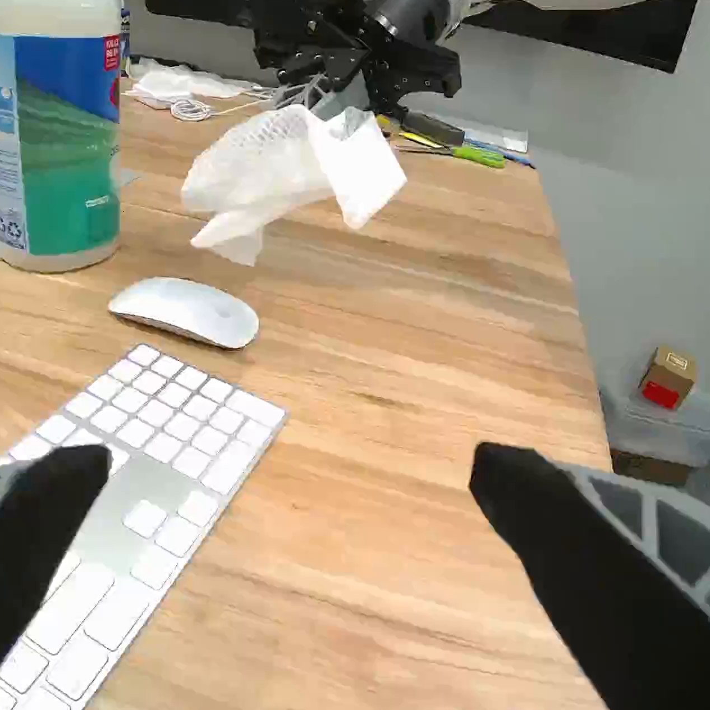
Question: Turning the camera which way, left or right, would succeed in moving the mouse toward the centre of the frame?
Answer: left

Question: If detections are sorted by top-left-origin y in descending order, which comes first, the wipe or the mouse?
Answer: the mouse

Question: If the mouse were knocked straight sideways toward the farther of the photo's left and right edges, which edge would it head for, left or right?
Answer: right

